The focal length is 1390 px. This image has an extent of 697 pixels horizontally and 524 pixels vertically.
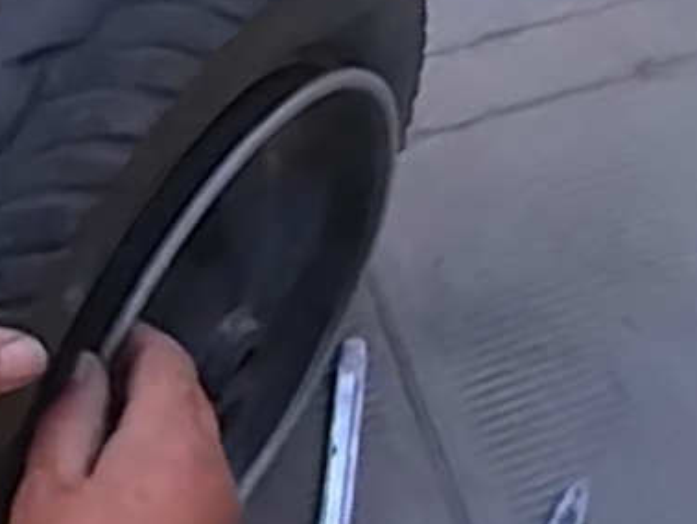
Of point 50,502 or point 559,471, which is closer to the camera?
point 50,502

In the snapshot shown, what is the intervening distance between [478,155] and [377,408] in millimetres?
171

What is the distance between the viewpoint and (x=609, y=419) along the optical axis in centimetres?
79.0

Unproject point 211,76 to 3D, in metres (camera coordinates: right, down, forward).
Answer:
(-0.044, -0.060, 0.454)

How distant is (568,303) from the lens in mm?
816

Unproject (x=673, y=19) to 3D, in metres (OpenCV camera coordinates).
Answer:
(0.205, -0.152, 0.893)

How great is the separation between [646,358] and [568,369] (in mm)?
45

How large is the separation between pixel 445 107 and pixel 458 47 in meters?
0.04

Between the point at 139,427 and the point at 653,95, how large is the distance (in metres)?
0.53

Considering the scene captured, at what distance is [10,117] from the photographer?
1.367 feet

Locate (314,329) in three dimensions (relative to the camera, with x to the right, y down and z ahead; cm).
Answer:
(-1.8, 3.5, 72.3)

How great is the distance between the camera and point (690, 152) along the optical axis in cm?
85.1

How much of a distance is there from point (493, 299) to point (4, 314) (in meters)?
0.44

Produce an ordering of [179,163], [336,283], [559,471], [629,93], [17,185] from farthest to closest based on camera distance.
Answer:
1. [629,93]
2. [559,471]
3. [336,283]
4. [179,163]
5. [17,185]

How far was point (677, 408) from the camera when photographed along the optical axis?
78.6 cm

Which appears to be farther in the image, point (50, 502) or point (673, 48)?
point (673, 48)

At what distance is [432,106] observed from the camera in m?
0.87

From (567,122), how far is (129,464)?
1.647 ft

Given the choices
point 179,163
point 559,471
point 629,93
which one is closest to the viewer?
point 179,163

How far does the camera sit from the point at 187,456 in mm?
431

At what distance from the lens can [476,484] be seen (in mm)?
783

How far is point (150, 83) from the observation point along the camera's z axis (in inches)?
17.11
